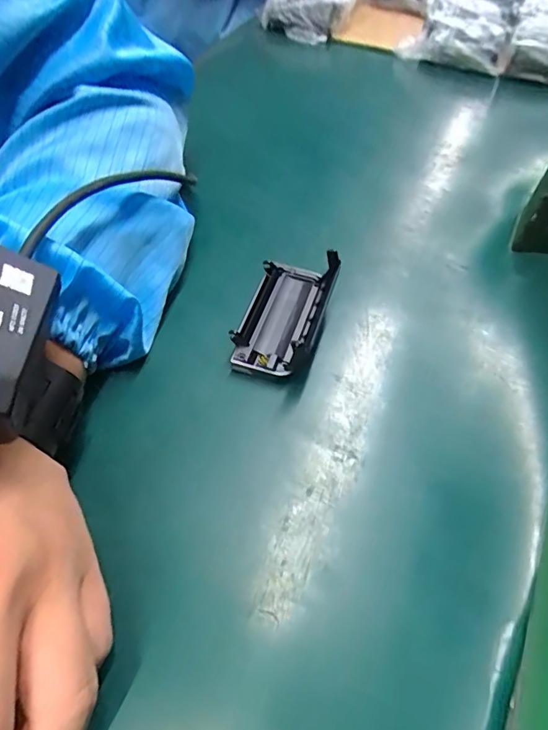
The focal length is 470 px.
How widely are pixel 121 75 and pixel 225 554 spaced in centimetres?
25.6

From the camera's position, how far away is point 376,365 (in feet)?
0.842

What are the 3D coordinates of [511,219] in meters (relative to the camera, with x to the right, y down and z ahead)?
(0.153, -0.094, 0.302)

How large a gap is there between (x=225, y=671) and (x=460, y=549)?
10.8 centimetres

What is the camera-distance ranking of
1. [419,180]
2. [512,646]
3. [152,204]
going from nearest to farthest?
[512,646] → [152,204] → [419,180]

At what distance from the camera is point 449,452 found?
0.227m

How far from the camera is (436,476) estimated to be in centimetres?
22.1

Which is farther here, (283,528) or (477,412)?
(477,412)

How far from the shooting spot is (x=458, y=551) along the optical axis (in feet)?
0.656

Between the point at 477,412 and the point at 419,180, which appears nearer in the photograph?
the point at 477,412

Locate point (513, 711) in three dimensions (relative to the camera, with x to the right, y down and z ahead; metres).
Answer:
(0.086, 0.125, 0.168)

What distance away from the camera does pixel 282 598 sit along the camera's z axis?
0.634ft

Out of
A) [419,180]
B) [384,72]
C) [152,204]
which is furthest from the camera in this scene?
[384,72]

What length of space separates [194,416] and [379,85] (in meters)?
0.400

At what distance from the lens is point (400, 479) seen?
0.722ft

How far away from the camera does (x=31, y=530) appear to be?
0.531 ft

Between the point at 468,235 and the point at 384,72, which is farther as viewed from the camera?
the point at 384,72

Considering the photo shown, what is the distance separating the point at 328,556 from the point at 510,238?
0.711 ft

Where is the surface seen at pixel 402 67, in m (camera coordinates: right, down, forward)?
(0.131, -0.302, 0.476)

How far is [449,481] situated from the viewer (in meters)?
0.219

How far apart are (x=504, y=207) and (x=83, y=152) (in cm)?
26.2

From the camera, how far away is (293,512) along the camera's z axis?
0.696 feet

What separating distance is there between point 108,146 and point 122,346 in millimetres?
105
